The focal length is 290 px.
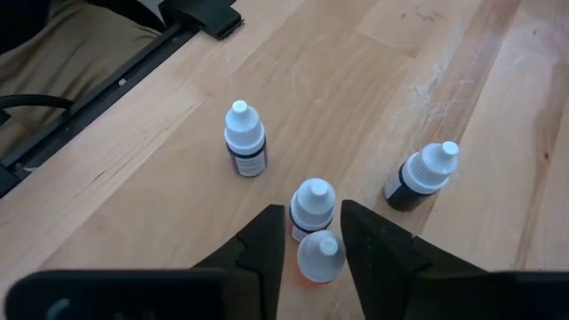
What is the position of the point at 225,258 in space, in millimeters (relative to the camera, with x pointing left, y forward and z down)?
(13, 63, 21)

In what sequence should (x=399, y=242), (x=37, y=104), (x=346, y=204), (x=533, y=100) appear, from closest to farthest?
1. (x=399, y=242)
2. (x=346, y=204)
3. (x=37, y=104)
4. (x=533, y=100)

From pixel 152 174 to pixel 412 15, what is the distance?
21.4cm

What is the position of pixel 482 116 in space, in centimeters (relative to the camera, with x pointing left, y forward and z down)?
(-11.9, 17.4, -2.7)

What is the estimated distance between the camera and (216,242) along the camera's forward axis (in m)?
0.136

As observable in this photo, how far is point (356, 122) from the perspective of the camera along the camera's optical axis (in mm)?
170

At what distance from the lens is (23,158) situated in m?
0.153

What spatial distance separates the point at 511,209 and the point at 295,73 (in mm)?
143

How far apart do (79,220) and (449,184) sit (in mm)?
189

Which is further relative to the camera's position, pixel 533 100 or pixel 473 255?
pixel 533 100

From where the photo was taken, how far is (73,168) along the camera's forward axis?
0.152 m

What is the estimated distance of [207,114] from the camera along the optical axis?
0.170 metres

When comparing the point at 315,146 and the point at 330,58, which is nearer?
the point at 315,146

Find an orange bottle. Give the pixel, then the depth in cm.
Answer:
(317,256), 9.9 cm

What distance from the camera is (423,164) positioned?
0.376ft

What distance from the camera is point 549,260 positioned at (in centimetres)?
13.6

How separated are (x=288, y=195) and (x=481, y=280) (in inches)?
4.36

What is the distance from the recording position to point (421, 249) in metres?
0.067
